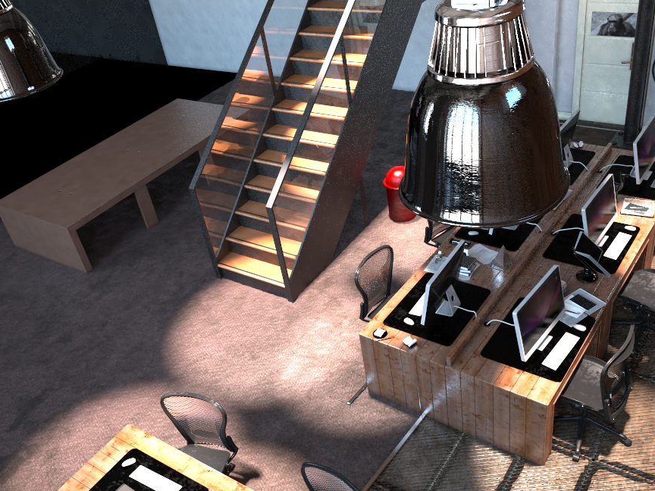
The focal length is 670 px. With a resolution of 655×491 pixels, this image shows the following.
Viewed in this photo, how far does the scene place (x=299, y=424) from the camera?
20.3 feet

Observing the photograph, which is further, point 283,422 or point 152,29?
point 152,29

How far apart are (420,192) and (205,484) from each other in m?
3.87

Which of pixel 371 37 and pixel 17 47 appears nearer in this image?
pixel 17 47

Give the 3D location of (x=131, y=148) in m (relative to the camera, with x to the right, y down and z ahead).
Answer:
(-2.94, -1.46, 10.15)

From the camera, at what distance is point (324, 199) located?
25.6 ft

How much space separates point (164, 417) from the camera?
6.52m

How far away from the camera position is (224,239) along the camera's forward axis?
822cm

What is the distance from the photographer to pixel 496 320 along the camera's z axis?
5.86 metres

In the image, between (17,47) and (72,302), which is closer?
(17,47)

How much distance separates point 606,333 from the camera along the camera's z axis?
6149mm

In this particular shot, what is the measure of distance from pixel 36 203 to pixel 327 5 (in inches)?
183

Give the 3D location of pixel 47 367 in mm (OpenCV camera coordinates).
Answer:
(-3081, 1348, 7387)

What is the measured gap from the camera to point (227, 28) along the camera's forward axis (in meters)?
13.9

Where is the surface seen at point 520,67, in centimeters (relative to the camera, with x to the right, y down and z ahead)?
(44, -41, 154)

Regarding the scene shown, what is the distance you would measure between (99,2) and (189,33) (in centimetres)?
188

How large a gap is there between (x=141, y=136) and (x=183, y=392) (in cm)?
619

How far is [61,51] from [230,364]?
9.21 meters

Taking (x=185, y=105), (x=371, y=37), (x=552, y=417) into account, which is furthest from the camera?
(x=185, y=105)

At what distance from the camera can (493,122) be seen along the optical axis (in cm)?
154

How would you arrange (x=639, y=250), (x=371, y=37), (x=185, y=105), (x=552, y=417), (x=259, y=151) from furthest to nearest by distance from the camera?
(x=185, y=105) → (x=259, y=151) → (x=371, y=37) → (x=639, y=250) → (x=552, y=417)

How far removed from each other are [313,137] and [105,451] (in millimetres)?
3842

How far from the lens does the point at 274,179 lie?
27.2 feet
